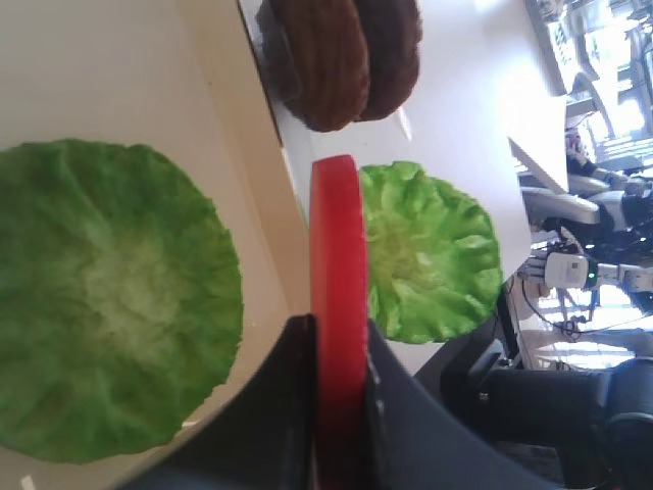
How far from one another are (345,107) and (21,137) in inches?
5.68

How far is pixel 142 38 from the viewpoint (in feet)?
0.789

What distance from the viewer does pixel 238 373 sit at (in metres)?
0.256

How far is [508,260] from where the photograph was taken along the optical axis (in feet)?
1.900

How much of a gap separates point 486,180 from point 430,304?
298 mm

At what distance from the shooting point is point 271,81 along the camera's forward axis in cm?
29.6

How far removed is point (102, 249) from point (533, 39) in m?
1.026

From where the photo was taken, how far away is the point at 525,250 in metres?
0.630

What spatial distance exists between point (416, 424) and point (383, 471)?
0.014 meters

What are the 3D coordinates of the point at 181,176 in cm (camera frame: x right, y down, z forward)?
(-6.4, -2.0, 21.9)

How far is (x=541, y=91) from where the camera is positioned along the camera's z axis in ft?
3.307

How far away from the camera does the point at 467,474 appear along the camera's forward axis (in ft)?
0.197

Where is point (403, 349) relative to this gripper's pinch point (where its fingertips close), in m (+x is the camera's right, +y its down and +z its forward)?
(0.057, 0.069, 0.260)

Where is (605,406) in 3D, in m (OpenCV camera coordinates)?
(0.215, 0.142, 0.390)

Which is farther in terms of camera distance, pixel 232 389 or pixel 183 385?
pixel 232 389

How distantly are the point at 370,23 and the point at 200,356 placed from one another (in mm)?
185

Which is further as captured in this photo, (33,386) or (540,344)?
(540,344)

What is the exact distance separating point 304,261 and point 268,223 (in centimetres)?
3.0

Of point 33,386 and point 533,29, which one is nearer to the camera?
point 33,386

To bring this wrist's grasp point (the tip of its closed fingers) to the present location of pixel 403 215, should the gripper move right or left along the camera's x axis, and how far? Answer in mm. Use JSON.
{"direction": "right", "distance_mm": 45}

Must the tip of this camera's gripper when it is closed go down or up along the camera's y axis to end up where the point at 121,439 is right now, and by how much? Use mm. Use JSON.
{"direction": "down", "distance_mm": 50}

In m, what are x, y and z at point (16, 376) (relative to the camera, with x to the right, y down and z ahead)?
(-0.100, 0.049, 0.161)

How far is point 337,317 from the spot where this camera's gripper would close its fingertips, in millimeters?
32

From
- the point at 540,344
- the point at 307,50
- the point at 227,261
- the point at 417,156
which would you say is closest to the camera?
the point at 227,261

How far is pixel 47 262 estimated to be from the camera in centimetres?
17.5

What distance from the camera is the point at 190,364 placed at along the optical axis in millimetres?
208

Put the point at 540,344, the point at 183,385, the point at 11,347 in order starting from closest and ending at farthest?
the point at 11,347 < the point at 183,385 < the point at 540,344
